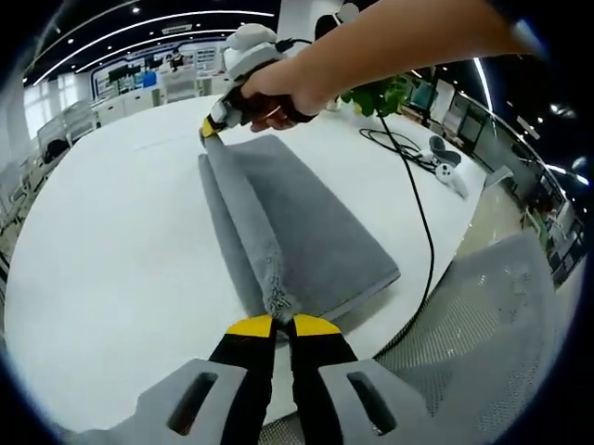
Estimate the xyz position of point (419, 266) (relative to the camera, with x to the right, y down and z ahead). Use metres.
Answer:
(0.185, 0.059, 0.235)

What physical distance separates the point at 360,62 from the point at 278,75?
3.19 inches

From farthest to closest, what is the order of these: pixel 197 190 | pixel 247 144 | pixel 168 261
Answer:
pixel 247 144, pixel 197 190, pixel 168 261

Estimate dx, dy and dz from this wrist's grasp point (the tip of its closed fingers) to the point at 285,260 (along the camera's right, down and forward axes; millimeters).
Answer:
(-4, -15, 73)

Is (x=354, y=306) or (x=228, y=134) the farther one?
(x=228, y=134)

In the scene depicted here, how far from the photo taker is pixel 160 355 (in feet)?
0.398

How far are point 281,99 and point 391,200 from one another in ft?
0.855

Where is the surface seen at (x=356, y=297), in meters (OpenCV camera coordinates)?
(0.061, 0.067, 0.167)

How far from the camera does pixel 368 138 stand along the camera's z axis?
0.572 metres

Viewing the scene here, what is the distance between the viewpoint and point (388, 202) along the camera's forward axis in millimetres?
328

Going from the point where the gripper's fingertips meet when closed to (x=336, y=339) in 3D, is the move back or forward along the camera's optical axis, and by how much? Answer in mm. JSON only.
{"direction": "back", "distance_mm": 48}

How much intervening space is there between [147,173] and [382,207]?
1.475ft

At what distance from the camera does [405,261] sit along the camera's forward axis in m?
0.238

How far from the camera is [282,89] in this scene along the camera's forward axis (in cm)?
16.8

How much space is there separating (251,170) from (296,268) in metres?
0.185

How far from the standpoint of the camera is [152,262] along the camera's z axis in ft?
0.612

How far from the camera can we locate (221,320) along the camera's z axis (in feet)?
0.529

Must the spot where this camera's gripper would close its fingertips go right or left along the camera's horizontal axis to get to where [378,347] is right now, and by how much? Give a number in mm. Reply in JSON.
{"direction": "right", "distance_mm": 90}

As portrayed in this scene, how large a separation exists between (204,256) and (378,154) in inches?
19.62

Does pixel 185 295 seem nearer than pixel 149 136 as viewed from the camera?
Yes

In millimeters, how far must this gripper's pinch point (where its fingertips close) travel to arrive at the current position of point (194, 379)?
85

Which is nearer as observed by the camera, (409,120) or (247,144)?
(247,144)

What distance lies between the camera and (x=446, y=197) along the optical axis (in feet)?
1.325

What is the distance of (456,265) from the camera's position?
24.1 cm

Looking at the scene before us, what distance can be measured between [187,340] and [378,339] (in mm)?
186

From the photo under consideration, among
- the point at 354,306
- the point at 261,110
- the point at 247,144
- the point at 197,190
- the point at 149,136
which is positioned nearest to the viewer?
the point at 354,306

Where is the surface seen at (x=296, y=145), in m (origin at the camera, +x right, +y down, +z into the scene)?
(0.012, -0.189, 0.437)
